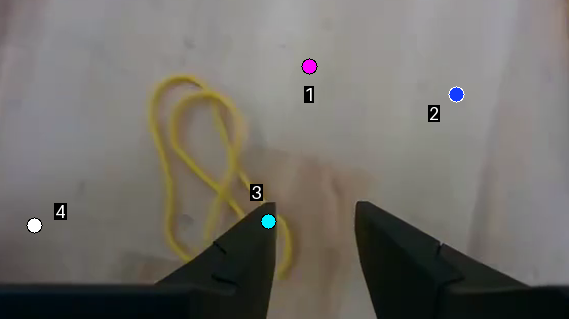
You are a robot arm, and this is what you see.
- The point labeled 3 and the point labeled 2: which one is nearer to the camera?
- The point labeled 3
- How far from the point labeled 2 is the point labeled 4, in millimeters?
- 165 millimetres
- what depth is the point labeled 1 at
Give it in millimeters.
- 125 millimetres
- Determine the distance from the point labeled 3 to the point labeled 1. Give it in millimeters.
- 65 millimetres
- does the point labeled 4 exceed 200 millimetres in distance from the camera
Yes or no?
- No
